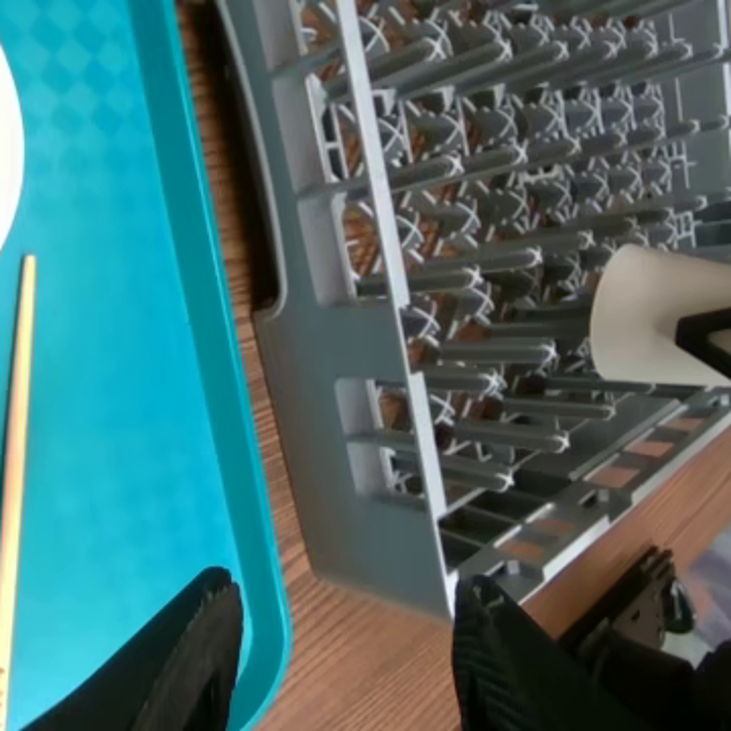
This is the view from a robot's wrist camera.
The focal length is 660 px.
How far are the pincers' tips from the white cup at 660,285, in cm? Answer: About 31.1 centimetres.
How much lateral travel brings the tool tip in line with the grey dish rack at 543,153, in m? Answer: Right: 0.134 metres.
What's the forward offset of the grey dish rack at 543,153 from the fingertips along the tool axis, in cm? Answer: About 40.4 centimetres.
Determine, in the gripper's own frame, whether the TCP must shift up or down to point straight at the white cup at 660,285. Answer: Down.
